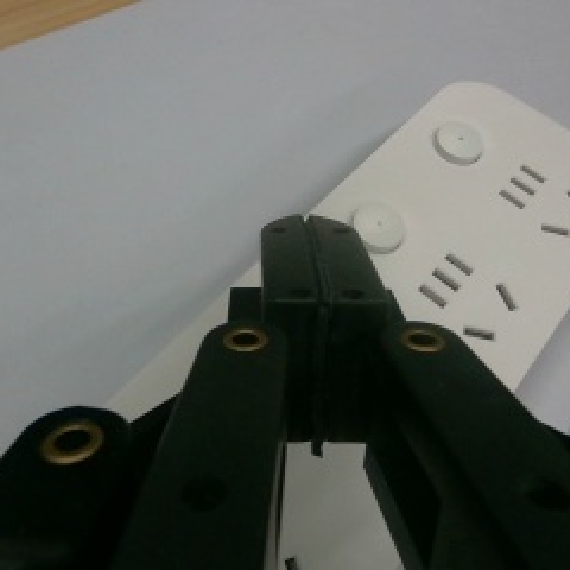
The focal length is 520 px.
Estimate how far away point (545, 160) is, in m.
0.156
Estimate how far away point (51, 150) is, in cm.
18.6
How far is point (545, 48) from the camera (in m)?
0.232
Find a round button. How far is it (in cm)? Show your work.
Position in the image: (378, 224)
Edge pixels: (366, 201), (391, 250)
Span in pixels = √((391 - 366)² + (250 - 201)²) = 55 px
Actual span ≈ 1.6 cm
Depth = focal length × actual span / span in pixels = 520 × 1.6 / 55 = 15.1 cm
